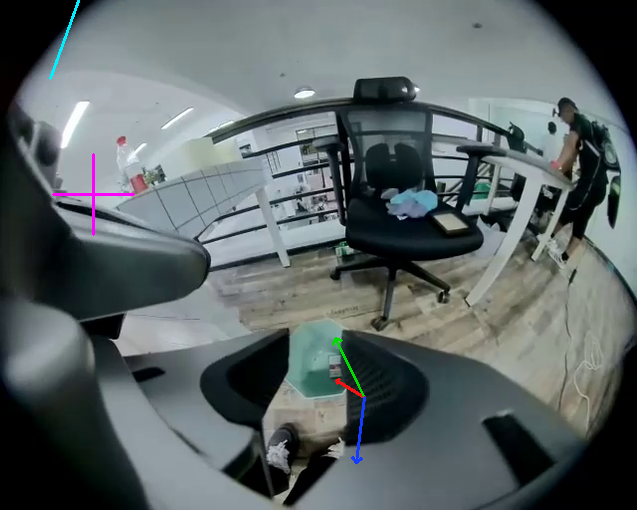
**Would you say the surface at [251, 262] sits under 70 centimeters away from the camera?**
nope

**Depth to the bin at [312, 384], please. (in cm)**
46.9 centimeters

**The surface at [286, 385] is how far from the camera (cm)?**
49.4 centimeters

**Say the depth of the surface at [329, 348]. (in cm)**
53.7 centimeters

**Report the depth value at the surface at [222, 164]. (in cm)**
32.6 centimeters

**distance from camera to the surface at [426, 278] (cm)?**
64.7 centimeters

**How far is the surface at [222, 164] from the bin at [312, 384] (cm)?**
79.1 centimeters

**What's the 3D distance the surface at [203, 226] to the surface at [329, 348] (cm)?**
58.1 centimeters

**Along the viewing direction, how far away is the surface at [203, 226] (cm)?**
24.5 centimeters

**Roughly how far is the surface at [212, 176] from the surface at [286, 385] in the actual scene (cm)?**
76.3 centimeters

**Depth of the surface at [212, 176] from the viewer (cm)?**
28.1 centimeters

